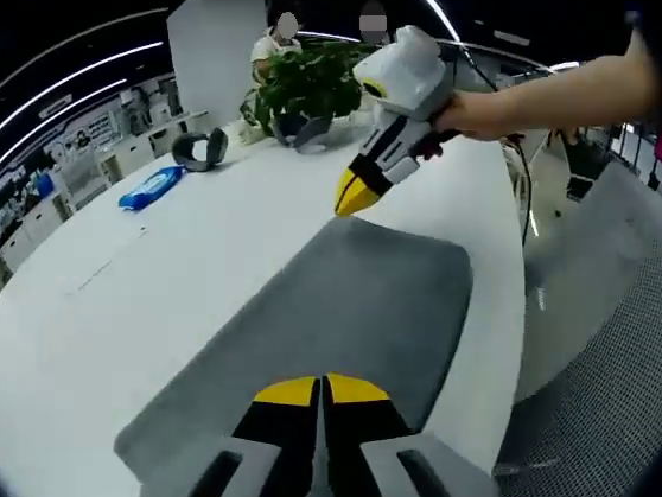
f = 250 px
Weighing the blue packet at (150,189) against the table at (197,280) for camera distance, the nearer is the table.
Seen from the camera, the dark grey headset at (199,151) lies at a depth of 0.702 m.
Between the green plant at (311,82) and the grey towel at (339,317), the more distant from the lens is the green plant.
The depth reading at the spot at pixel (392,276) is 0.252 m.
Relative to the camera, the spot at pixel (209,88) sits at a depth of 2.479 m.
